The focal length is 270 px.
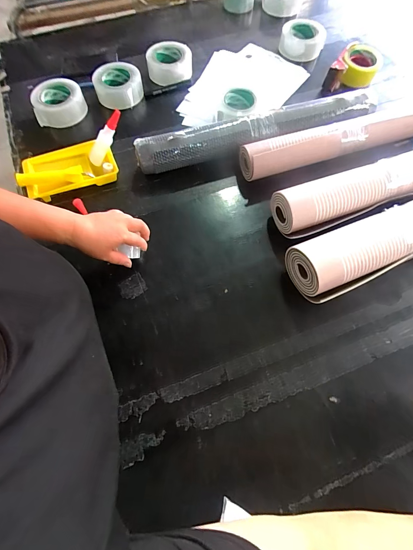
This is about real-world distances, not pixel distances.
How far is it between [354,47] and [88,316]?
3.322 feet

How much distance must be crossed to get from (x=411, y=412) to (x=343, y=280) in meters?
0.26

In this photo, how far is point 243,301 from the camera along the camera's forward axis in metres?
0.55

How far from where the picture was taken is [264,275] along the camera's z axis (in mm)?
574

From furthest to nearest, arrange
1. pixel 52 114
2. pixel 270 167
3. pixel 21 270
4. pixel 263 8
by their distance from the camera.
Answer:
pixel 263 8 → pixel 52 114 → pixel 270 167 → pixel 21 270

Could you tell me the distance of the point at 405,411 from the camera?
1.600ft

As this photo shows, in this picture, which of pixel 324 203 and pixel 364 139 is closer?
pixel 324 203

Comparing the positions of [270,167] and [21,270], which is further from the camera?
[270,167]

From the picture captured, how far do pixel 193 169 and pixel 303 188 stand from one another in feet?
0.87

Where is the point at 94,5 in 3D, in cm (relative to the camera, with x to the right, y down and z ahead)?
(-38.8, -93.2, 95.0)

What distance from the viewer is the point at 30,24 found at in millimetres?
959

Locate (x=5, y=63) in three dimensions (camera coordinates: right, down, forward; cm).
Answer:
(-64.3, -67.8, 87.3)

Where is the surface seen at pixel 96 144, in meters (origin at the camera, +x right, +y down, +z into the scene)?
(-0.271, -0.322, 0.676)

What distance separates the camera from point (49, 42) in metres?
0.92

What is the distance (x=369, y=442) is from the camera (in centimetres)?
45.2

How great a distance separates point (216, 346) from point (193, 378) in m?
0.07

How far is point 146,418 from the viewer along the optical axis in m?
0.46

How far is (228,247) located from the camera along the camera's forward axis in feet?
1.98

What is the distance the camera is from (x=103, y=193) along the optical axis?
663mm

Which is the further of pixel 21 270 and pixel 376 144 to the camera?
pixel 376 144

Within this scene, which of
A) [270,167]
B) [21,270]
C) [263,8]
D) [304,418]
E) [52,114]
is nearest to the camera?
[21,270]

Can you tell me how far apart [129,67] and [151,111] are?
0.13 meters

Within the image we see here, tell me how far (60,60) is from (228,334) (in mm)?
1090
